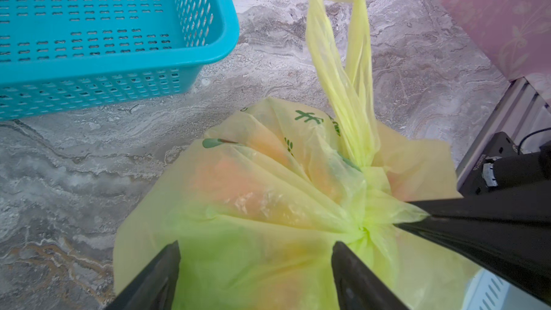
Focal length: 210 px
Input: TCP to the yellow-green plastic bag seen at [289, 181], side/vertical/depth components? Measure in cm. Digits only. Count right and up and forward as positive.
Output: (+2.0, +1.4, +3.1)
